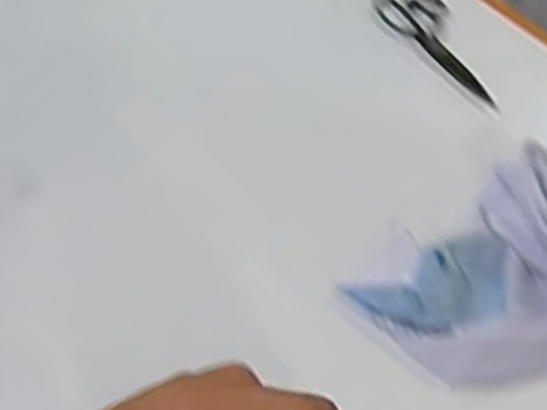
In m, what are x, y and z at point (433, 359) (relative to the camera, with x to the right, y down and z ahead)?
(0.135, 0.131, 0.742)

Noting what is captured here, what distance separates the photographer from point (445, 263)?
0.794m

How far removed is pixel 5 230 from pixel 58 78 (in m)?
0.352

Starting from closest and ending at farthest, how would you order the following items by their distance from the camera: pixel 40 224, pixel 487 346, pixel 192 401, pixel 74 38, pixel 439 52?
pixel 192 401, pixel 487 346, pixel 439 52, pixel 74 38, pixel 40 224

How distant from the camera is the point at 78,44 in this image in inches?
57.08

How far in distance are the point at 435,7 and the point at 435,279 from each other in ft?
1.344

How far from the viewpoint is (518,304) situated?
0.764 meters

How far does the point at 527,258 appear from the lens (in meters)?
0.781

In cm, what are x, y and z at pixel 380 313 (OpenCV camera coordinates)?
(9.6, 9.8, 79.2)

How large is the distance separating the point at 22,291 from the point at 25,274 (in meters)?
0.034

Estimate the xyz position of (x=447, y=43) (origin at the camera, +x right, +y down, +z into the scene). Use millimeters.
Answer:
(209, -195, 1059)

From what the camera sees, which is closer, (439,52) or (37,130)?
(439,52)

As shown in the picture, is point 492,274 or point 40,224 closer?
point 492,274

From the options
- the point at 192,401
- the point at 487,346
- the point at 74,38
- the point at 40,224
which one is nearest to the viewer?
the point at 192,401

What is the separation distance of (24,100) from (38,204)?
191 mm

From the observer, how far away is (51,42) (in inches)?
59.54

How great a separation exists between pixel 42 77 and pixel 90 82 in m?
0.112

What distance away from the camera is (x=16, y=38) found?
1.520 meters

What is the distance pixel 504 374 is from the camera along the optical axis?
29.20 inches

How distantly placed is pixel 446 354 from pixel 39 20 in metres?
0.983

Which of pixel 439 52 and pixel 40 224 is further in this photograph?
pixel 40 224

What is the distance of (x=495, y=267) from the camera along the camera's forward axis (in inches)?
30.99

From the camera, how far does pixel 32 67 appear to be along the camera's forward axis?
5.091 ft
